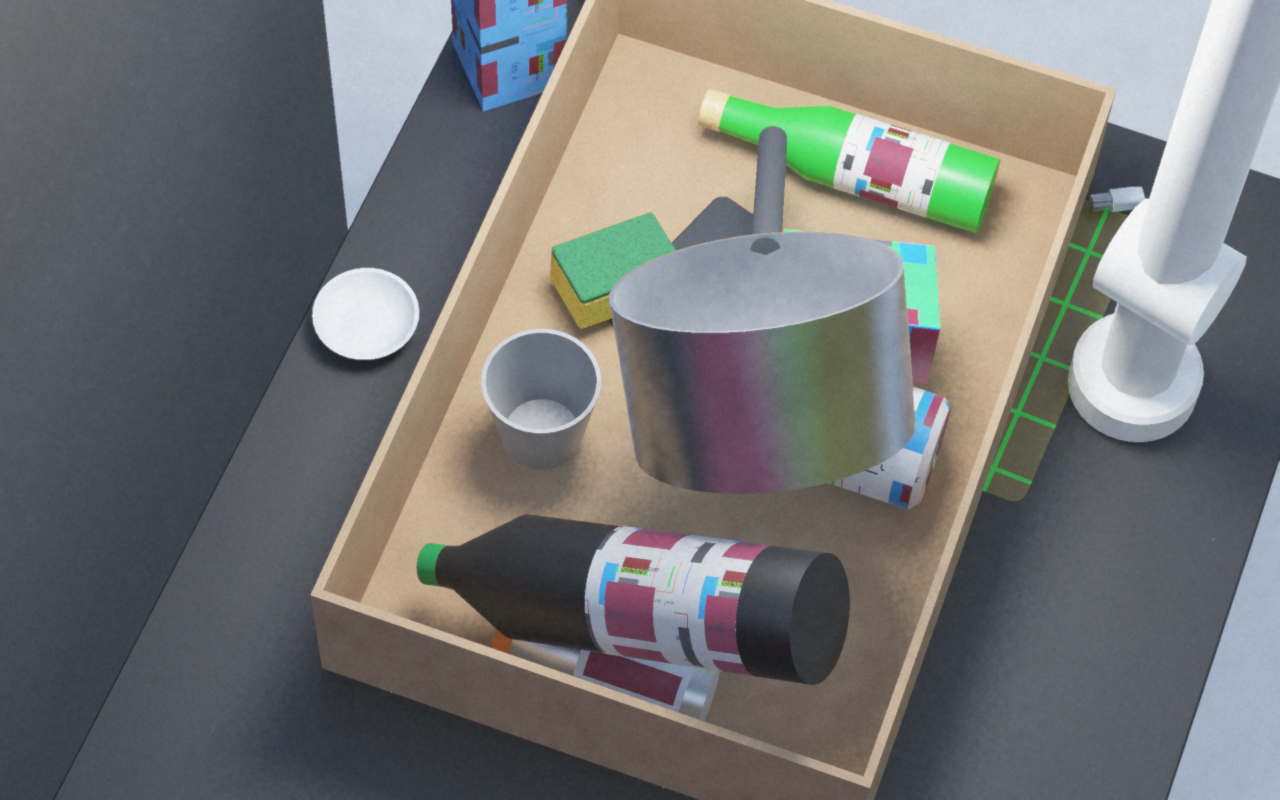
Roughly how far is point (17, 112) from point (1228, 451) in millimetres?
918

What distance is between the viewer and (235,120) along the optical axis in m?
2.667

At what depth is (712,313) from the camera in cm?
222.3

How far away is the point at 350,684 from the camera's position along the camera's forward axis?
2.235 m

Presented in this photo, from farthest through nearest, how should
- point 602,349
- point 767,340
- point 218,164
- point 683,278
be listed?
point 218,164
point 602,349
point 683,278
point 767,340

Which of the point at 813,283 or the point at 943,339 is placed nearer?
the point at 813,283

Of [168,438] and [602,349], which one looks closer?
[602,349]

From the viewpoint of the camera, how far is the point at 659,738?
2131 millimetres

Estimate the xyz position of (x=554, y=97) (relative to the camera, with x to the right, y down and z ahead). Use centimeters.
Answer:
(-6.4, -22.7, 235.5)

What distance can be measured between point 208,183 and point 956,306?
2.191ft

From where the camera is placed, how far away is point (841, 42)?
7.933ft

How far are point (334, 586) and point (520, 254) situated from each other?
14.22 inches

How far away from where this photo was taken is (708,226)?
2.417 meters

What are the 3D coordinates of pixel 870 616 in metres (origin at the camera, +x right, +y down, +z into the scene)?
(0.166, 0.156, 2.267)

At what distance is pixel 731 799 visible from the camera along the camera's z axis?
217.7 cm

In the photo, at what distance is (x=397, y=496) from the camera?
2270 millimetres

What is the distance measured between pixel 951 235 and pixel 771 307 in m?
0.256
